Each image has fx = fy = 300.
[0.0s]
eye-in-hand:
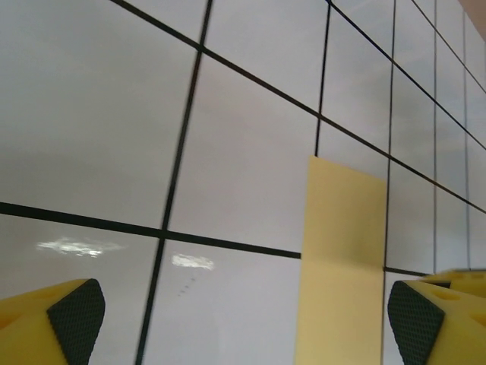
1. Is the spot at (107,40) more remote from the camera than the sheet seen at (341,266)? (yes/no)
No.
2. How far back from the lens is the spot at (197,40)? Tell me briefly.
Its depth is about 16.1 centimetres.
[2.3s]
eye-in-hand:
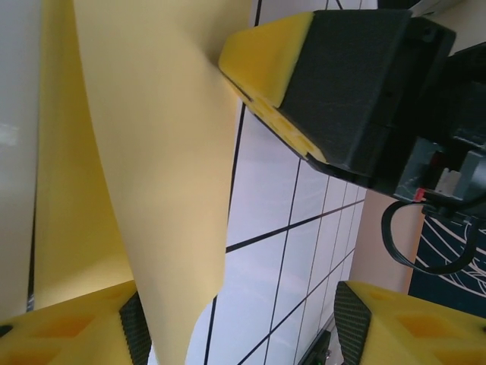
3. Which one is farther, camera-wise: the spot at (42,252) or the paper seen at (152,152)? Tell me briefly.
I think the paper seen at (152,152).
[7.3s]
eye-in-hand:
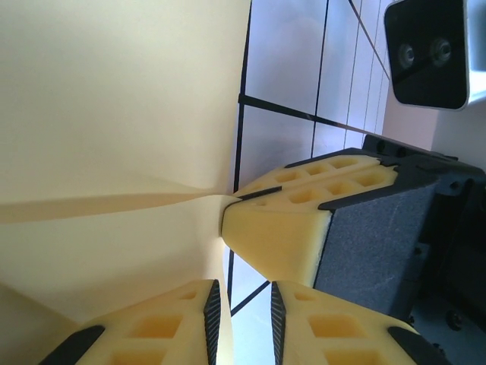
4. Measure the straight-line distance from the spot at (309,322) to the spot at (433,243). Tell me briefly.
Roughly 7.0 centimetres in a straight line.
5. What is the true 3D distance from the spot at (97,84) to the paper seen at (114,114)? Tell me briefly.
It comes to 0.8 centimetres.
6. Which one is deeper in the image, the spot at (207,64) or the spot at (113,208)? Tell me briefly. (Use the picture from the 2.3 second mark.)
The spot at (207,64) is more distant.
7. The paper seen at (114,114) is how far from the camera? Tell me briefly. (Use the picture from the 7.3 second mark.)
Approximately 7.6 centimetres.
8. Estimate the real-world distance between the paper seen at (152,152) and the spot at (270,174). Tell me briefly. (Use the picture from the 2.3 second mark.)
Straight line: 11.3 centimetres.
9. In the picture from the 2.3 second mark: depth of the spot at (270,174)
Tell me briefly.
Roughly 21.1 centimetres.
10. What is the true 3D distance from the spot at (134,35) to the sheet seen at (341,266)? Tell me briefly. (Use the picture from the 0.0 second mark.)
It comes to 19.5 centimetres.
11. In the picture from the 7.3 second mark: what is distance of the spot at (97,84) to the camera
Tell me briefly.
That's 7.1 centimetres.
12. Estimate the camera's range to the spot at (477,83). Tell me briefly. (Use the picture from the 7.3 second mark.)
9.6 centimetres from the camera.
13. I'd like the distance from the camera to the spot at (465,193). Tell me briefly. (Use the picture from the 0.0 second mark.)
I'd estimate 38.7 centimetres.
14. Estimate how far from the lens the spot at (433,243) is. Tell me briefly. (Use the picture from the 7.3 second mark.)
Around 10.9 centimetres.
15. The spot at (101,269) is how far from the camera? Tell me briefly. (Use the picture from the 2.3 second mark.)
Looks like 10.8 centimetres.
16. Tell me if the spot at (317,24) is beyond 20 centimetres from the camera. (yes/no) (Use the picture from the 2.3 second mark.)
No.
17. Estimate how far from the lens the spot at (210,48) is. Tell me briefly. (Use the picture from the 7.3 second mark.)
I'd estimate 10.4 centimetres.
